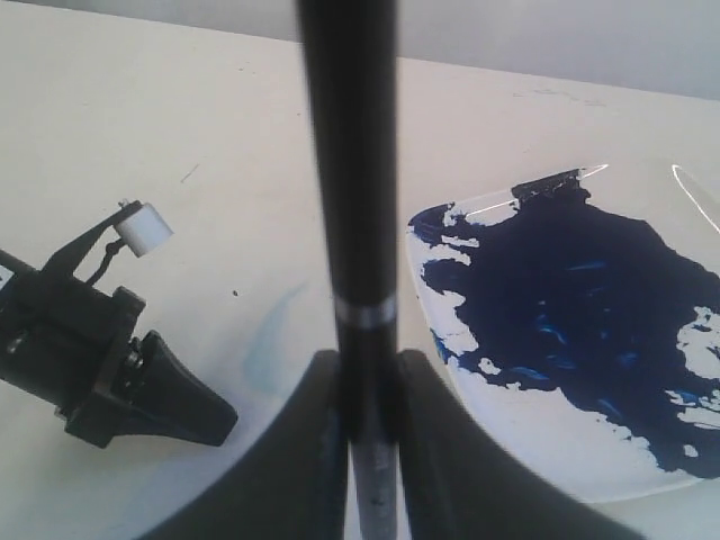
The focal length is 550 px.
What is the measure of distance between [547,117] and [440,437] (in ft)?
1.691

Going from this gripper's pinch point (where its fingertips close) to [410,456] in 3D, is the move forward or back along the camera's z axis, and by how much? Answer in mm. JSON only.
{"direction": "back", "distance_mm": 25}

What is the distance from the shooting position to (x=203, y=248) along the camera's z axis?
47.7cm

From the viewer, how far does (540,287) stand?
0.397m

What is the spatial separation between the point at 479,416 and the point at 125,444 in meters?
0.225

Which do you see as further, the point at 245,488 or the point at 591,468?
the point at 591,468

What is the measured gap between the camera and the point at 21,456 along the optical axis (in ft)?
1.191

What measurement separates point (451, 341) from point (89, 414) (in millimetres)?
219

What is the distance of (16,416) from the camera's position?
0.384 meters

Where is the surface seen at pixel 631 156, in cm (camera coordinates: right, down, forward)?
(23.7, -7.8, 48.6)

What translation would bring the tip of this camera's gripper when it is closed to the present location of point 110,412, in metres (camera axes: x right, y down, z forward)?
(-0.114, 0.042, 0.134)

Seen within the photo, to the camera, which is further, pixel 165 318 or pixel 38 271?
pixel 165 318

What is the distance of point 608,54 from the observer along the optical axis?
2.004 ft

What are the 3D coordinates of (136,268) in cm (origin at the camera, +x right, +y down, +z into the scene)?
(-18.7, 1.8, 47.0)

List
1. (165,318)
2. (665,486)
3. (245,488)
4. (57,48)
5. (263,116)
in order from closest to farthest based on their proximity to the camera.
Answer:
(245,488) → (665,486) → (165,318) → (263,116) → (57,48)

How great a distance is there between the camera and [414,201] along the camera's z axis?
48.3 centimetres

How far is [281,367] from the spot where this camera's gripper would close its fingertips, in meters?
0.276

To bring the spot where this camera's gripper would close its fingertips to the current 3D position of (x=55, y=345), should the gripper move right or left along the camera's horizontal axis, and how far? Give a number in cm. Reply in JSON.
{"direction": "left", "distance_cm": 15.6}

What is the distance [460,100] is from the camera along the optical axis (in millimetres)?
583

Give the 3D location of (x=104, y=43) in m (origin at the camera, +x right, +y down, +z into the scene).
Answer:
(-0.358, -0.285, 0.785)

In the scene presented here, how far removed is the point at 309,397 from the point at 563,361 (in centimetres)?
29.8

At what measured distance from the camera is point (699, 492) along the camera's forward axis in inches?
11.78

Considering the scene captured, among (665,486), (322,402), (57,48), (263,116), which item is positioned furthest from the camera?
(57,48)

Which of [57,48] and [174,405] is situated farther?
[57,48]

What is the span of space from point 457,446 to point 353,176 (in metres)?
0.042

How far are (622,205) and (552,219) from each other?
0.184ft

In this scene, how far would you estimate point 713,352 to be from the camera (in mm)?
347
